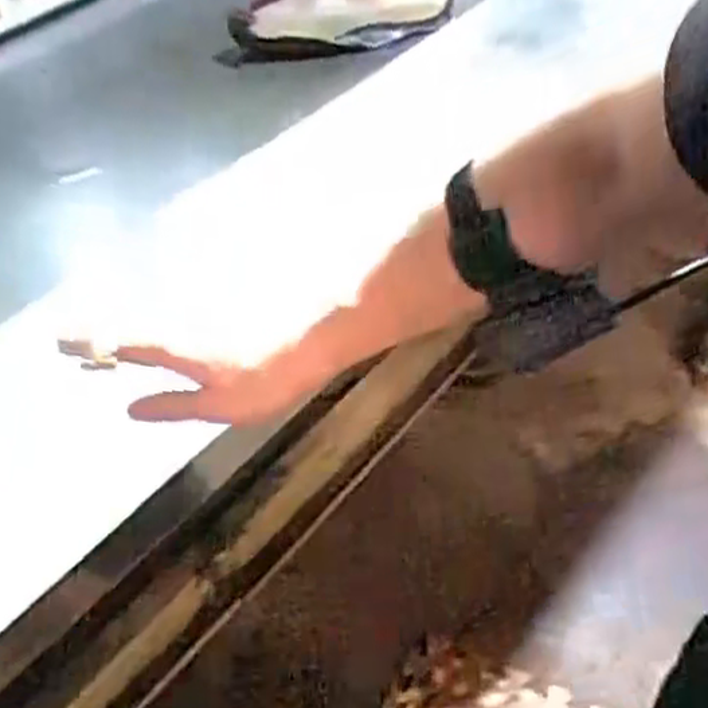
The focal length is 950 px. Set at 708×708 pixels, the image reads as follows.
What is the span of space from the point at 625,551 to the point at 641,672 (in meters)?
0.176

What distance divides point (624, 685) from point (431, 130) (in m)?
0.804

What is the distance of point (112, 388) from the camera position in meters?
0.666

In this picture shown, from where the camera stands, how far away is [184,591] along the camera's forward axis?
1209 mm

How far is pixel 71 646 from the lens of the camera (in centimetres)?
118.9

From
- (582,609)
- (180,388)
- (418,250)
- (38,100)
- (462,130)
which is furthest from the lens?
(582,609)

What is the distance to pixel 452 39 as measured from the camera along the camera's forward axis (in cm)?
104.3

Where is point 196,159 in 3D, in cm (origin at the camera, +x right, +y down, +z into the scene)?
(-18.5, -22.9, 112.0)

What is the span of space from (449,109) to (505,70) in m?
0.078

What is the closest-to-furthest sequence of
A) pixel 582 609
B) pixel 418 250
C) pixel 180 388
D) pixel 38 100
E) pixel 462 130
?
1. pixel 418 250
2. pixel 180 388
3. pixel 38 100
4. pixel 462 130
5. pixel 582 609

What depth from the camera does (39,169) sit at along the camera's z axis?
1064 mm

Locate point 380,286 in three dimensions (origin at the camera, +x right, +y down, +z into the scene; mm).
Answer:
(16, -41, 573)

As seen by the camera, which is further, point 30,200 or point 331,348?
point 30,200

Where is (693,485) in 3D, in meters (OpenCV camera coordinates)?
(0.522, 0.202, 1.461)

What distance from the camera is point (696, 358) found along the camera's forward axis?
1615 millimetres

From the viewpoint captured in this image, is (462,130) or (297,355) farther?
(462,130)

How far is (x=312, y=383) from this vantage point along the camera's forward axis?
627 millimetres

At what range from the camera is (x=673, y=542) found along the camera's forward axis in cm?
141.8

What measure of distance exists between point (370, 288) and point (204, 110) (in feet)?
1.939

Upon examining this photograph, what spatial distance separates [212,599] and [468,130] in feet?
2.225

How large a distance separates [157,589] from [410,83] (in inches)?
26.82

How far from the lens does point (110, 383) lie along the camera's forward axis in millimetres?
663

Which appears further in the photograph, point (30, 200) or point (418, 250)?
point (30, 200)
